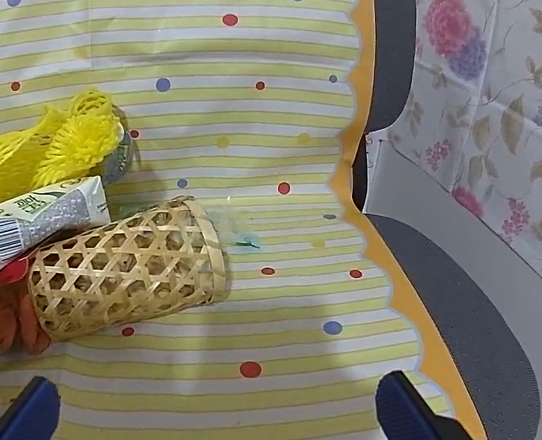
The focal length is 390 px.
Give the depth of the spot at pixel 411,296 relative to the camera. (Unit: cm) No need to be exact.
34 centimeters
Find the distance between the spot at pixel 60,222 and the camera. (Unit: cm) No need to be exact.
25 centimeters
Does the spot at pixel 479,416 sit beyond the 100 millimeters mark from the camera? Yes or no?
yes
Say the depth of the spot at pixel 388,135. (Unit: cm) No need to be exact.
77 centimeters
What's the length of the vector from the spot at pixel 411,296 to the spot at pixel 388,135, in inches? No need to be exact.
20 inches
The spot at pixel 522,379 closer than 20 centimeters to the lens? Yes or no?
no
